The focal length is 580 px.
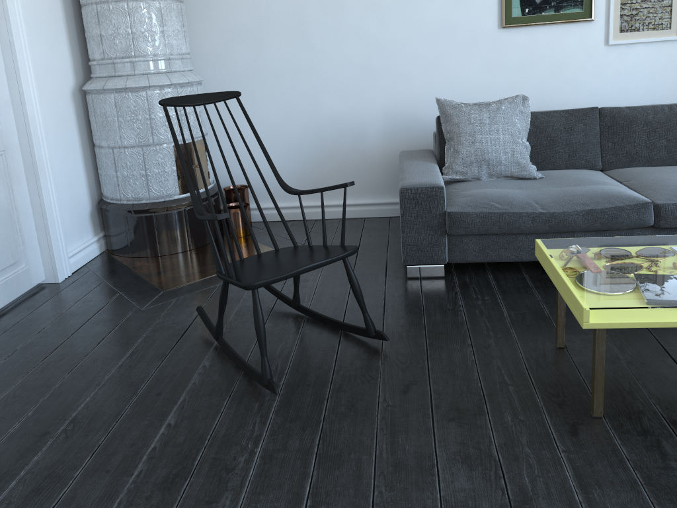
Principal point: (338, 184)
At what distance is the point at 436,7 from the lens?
12.2 ft

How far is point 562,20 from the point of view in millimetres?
3646

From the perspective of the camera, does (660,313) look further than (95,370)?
No

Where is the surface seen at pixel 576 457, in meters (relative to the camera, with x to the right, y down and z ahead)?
(0.66, 0.76, 1.62)

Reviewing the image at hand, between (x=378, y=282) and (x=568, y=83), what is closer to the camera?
(x=378, y=282)

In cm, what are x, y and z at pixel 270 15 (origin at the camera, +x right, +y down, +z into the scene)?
(-45, -111, 383)

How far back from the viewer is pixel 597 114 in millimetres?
3418

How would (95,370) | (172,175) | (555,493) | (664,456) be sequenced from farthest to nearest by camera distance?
(172,175) → (95,370) → (664,456) → (555,493)

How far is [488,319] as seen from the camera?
8.05 feet

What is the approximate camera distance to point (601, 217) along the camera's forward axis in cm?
273

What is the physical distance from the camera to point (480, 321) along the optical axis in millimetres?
2447

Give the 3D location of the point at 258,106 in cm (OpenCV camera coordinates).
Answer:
(-54, -53, 398)

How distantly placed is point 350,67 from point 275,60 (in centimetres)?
50

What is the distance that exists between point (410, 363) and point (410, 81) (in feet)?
7.08

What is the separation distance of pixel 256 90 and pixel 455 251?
1844 millimetres

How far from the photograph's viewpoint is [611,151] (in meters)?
3.40

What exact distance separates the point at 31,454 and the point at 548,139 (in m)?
2.92

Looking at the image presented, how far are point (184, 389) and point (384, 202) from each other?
2204 mm

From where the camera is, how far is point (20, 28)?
9.83 feet

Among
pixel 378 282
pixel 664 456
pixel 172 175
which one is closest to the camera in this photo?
pixel 664 456

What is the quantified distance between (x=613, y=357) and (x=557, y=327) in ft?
0.69

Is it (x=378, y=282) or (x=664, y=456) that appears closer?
(x=664, y=456)

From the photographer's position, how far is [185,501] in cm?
156
